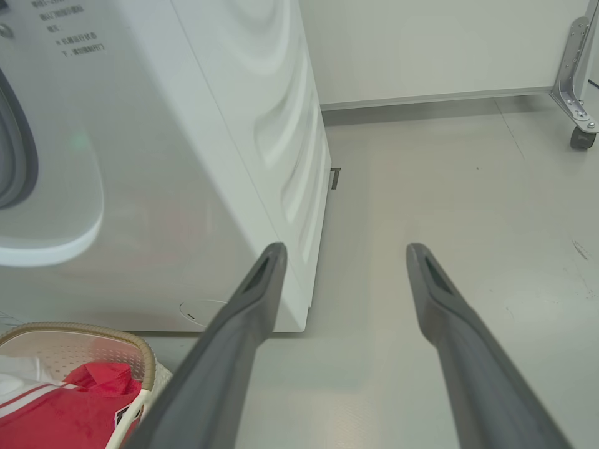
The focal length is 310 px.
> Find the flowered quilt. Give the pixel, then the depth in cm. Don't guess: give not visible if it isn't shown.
not visible
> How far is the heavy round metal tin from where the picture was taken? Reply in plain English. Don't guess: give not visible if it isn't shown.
not visible
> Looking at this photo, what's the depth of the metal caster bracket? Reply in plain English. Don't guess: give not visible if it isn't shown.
I'd estimate 63.7 centimetres.
